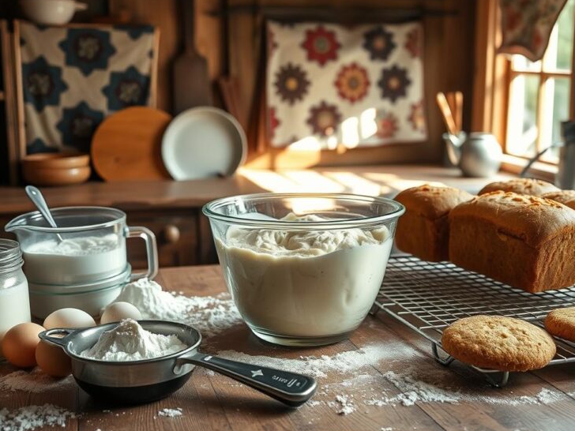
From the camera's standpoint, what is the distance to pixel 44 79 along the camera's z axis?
2.88m

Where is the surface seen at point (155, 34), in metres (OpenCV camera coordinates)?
(-0.50, -0.69, 2.90)

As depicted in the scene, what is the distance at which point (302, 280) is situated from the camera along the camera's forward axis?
108 centimetres

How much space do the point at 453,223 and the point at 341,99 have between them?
69.8 inches

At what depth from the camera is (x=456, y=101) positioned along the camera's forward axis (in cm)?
312

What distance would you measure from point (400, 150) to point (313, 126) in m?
0.42

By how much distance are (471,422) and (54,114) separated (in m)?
2.37

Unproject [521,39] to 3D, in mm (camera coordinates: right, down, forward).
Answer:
(854, -641, 2766)

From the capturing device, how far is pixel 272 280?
1092 mm

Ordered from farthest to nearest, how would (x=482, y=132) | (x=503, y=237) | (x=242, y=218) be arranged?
(x=482, y=132), (x=503, y=237), (x=242, y=218)

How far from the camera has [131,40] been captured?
289cm

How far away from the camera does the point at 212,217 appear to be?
114cm

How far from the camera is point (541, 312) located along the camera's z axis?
1.23 m

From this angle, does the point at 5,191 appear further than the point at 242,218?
Yes

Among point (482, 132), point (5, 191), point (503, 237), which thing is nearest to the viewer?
point (503, 237)

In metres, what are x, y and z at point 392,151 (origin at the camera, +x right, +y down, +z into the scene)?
(0.46, -0.28, 3.32)

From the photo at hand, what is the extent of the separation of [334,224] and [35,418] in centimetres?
45

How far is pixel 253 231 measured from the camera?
44.5 inches

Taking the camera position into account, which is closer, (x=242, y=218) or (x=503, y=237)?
(x=242, y=218)

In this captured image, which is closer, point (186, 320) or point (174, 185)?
point (186, 320)

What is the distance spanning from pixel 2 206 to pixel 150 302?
1383 mm

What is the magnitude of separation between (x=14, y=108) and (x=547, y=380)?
229 cm

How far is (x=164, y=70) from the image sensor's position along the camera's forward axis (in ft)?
9.98
